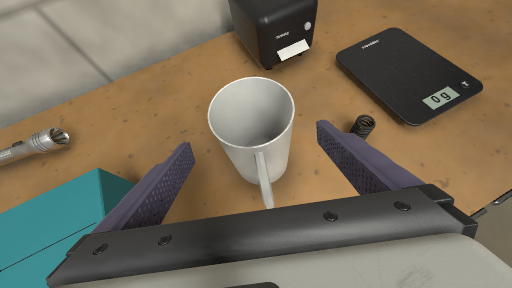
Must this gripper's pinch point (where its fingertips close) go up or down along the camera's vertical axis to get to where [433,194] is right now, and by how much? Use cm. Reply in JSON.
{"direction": "down", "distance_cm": 2.3}

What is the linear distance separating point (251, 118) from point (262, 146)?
126 millimetres

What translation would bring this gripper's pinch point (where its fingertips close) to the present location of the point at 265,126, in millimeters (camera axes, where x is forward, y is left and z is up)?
(138, -18, 28)

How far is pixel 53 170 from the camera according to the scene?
15.91 inches

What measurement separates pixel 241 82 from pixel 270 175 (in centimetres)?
14.0

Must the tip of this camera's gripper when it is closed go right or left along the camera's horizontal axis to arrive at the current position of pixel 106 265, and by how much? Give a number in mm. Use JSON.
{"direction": "left", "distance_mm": 46}

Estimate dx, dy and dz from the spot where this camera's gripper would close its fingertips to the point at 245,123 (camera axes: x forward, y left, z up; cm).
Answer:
(12.3, 1.5, 3.2)

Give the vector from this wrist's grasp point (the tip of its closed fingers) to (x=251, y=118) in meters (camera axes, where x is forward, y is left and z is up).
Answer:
(0.118, 0.005, 0.039)

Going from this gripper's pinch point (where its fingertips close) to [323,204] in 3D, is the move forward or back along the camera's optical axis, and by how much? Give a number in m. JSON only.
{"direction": "back", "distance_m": 0.133}

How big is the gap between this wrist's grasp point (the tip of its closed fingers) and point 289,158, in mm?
165

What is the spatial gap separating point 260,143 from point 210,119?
0.156m

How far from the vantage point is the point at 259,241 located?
0.064m

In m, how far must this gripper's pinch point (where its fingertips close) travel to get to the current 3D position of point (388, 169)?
0.126

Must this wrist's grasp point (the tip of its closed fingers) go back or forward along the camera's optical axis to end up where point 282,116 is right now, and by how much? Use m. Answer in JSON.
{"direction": "forward", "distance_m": 0.081}

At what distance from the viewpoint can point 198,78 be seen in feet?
1.564

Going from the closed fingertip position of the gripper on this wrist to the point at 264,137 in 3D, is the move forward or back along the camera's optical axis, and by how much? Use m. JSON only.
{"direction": "forward", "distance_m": 0.172}

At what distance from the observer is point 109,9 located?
1.380ft

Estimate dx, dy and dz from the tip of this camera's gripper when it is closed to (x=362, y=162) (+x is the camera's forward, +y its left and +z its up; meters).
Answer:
(-0.091, -0.064, -0.013)

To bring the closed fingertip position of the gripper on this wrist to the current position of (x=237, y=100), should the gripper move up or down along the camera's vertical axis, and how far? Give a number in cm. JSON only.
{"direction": "up", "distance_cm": 5.9}

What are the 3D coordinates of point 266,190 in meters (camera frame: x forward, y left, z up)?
(0.206, -0.011, -0.047)
